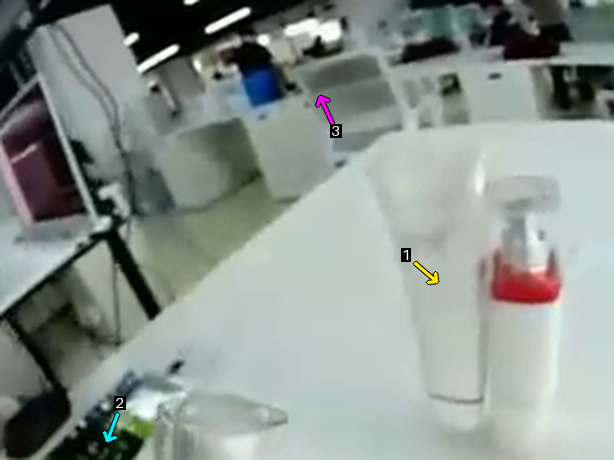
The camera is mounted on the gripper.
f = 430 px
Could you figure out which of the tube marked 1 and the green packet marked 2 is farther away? the green packet
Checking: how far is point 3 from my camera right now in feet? ~6.6 feet
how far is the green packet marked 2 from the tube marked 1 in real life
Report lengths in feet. ~1.1 feet
